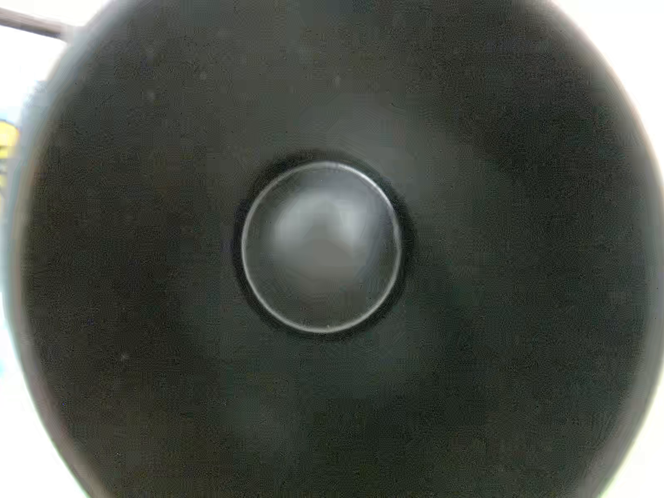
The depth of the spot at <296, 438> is 7.5 cm.
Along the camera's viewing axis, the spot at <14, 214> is 4.1 cm out.
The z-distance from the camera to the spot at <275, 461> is 7.0 cm.
